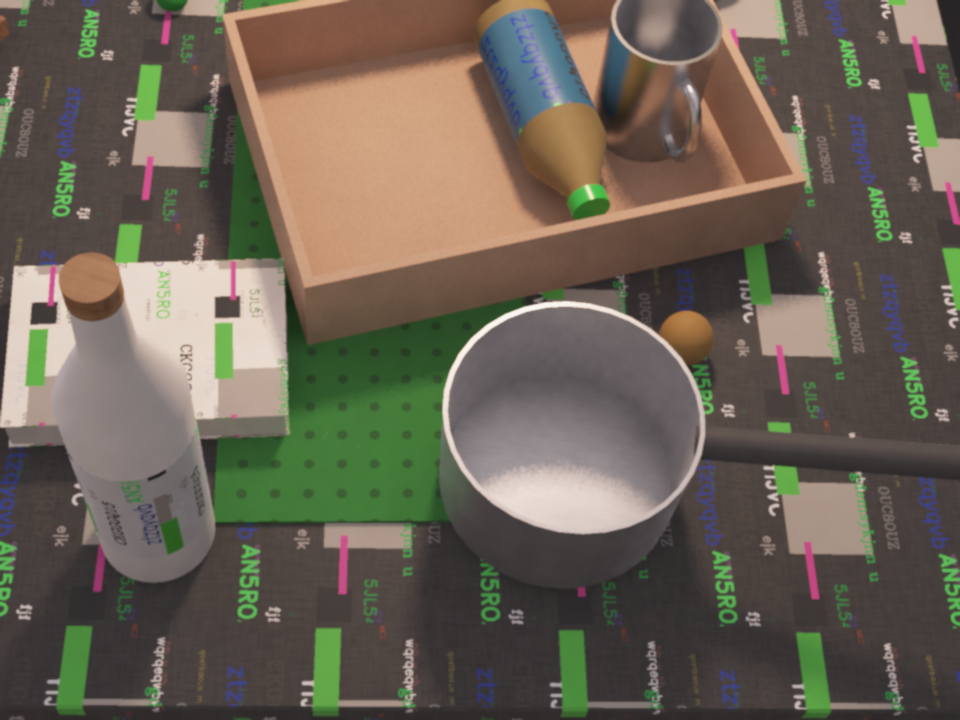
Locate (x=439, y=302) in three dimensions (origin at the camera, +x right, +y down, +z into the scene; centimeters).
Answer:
(-3.0, -4.2, 107.0)

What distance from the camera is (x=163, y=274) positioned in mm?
1052

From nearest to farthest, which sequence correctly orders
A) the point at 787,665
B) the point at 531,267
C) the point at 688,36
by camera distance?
the point at 787,665 < the point at 531,267 < the point at 688,36

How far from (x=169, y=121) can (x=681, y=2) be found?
413 mm

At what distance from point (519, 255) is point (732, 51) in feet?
0.836

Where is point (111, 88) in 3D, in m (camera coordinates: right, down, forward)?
(-0.296, -0.218, 1.177)

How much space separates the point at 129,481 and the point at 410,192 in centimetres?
39.2

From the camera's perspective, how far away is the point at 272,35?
114.8cm

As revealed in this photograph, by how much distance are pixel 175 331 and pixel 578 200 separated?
310mm

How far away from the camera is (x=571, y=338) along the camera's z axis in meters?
1.018

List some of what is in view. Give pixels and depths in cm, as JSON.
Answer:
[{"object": "ball", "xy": [688, 336], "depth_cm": 105.2}, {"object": "bottle", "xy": [130, 431], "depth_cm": 79.7}]

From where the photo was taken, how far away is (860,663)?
97.3cm

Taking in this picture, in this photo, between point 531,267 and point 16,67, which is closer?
point 531,267

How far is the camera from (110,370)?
771 millimetres

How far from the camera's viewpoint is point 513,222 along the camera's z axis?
113.2 cm

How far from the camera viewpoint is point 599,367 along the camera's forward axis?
104.0cm

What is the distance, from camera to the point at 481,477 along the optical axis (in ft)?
3.331

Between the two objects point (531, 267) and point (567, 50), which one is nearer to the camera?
point (531, 267)
